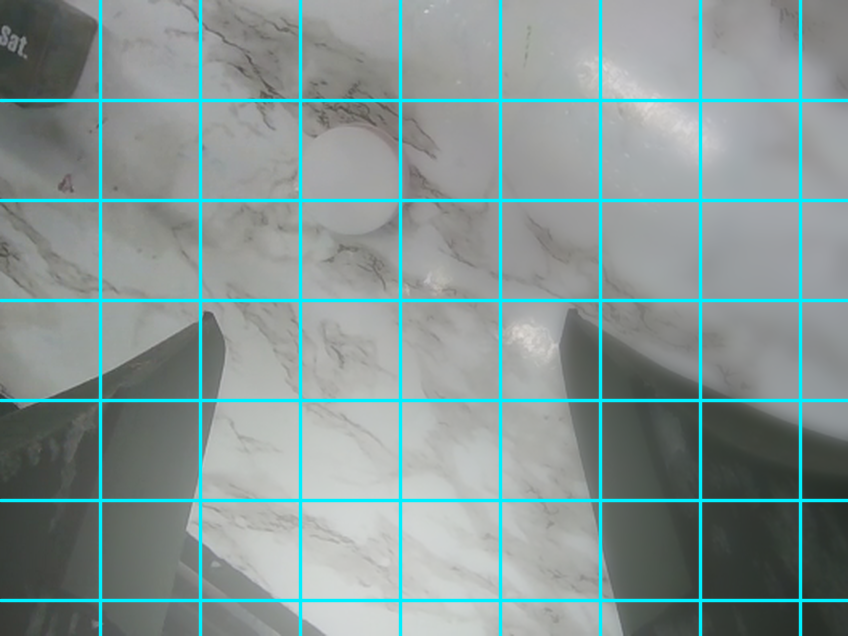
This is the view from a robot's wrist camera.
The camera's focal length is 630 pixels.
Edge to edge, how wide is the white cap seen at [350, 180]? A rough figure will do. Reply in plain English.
Probably around 4 cm.
